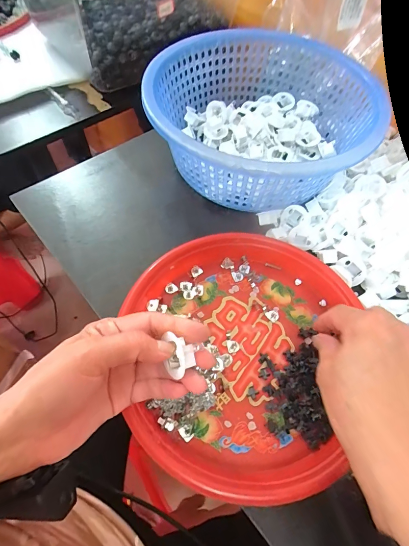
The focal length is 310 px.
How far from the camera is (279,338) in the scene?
1.037 ft

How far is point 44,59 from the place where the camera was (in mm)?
580

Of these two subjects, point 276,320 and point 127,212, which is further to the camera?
point 127,212

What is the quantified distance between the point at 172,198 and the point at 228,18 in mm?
369

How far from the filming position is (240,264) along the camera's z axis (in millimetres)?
357

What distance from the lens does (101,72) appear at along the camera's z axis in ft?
1.56

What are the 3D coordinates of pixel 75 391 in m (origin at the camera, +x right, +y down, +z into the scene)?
(-0.079, 0.072, 0.191)

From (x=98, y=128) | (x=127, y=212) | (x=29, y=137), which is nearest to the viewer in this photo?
(x=127, y=212)

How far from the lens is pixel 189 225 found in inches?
15.77

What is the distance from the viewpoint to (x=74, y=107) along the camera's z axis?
19.43 inches

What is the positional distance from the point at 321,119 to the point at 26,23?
1.944ft

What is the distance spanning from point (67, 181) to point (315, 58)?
378 millimetres

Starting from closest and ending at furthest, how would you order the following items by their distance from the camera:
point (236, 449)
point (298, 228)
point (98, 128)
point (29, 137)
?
point (236, 449) < point (298, 228) < point (29, 137) < point (98, 128)

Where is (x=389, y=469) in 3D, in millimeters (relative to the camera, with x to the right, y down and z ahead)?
(95, 100, 160)

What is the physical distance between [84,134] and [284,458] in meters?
0.53

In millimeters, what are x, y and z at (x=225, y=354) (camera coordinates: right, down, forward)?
(20, 79, 305)

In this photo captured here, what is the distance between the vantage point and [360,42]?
0.41m

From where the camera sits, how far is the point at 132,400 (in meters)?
0.24

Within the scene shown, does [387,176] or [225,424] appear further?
[387,176]

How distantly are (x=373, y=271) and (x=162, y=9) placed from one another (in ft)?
1.50

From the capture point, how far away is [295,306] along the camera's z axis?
335mm

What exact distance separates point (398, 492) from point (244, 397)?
0.474 ft

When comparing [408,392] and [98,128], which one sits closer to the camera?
[408,392]
